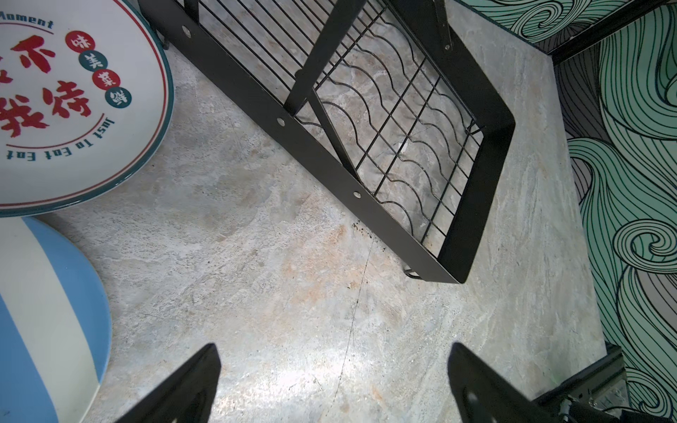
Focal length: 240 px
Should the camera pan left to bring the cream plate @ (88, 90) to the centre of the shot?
yes

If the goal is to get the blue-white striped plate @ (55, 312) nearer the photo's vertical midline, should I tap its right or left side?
left

